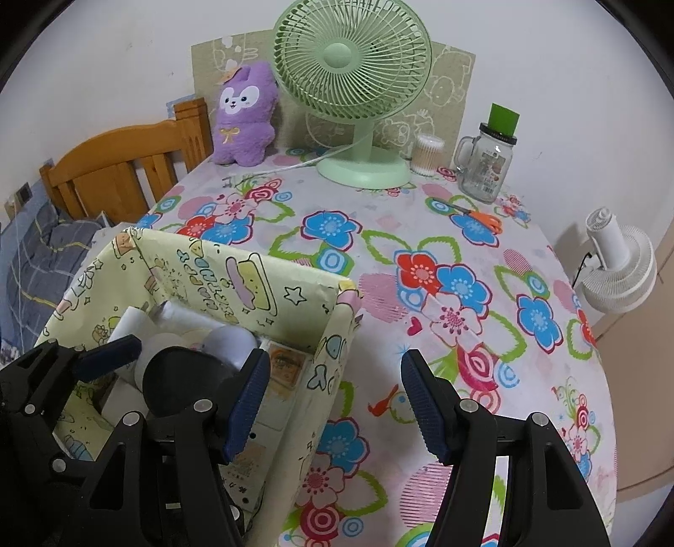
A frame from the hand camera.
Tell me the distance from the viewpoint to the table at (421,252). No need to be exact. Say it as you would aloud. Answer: thirty centimetres
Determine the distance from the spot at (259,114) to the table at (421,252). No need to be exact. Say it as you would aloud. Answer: thirty-eight centimetres
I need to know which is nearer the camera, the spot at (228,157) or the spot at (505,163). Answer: the spot at (505,163)
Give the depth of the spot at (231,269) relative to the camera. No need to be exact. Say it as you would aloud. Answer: fifteen centimetres
